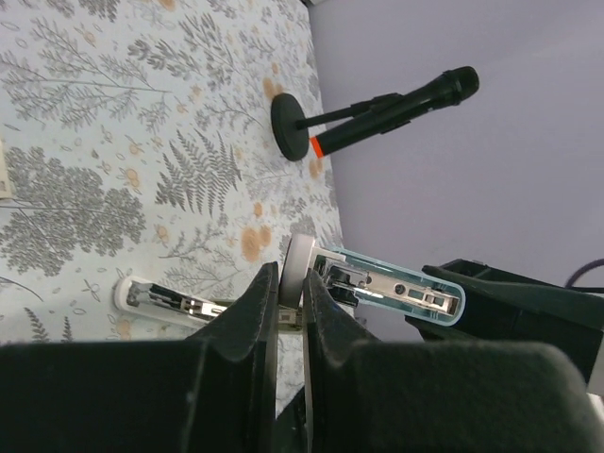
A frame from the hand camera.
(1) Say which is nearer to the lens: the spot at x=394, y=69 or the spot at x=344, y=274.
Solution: the spot at x=344, y=274
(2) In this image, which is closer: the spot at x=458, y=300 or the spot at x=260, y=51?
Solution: the spot at x=458, y=300
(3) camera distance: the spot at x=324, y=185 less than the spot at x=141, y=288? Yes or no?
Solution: no
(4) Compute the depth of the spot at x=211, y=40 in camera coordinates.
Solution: 46.5 cm
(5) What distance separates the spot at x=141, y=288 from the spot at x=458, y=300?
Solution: 23.9 cm
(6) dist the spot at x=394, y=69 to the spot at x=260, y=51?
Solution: 34.5 cm
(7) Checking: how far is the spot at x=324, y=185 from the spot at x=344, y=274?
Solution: 56.3 cm
